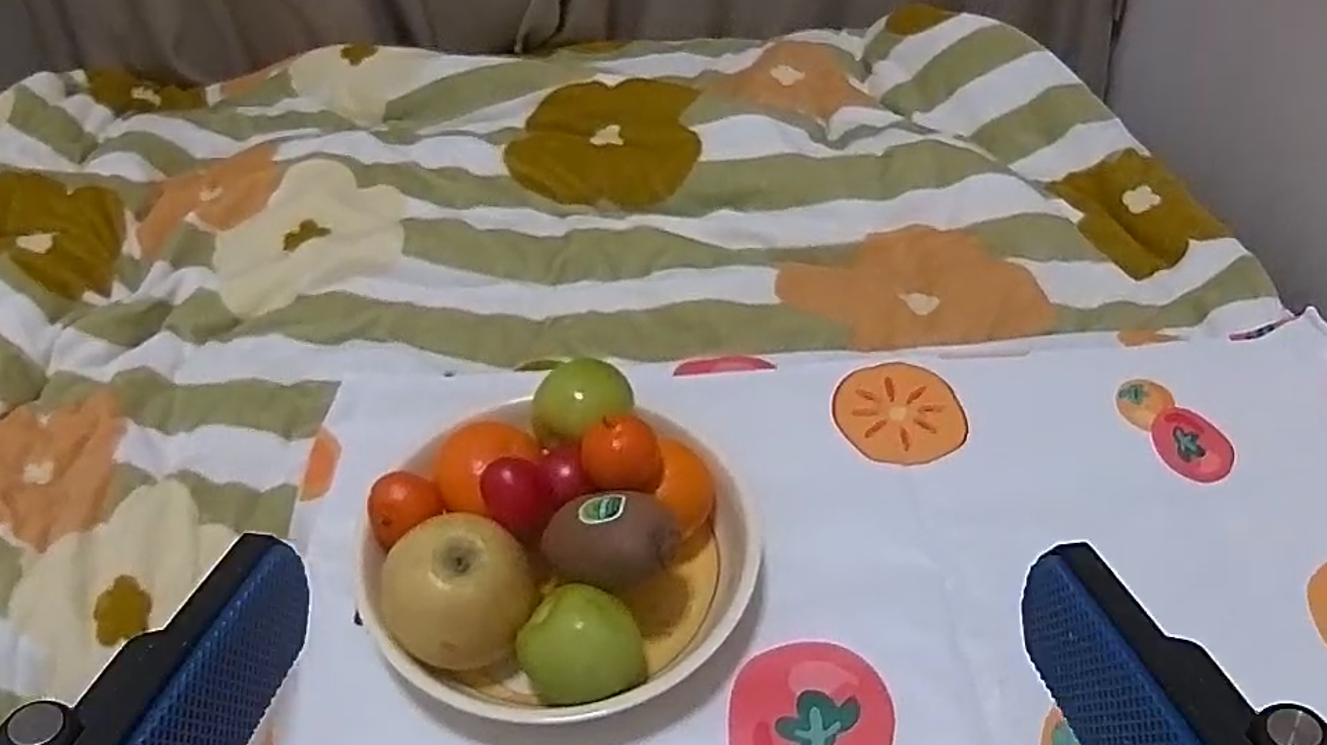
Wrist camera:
Rotating the image by a half turn, which half holds the yellow apple, right or left?
right

Where should a robot be, right or left of the white cloth located at (953, 561), to push it away from the side edge of the picture it's nearest?
right

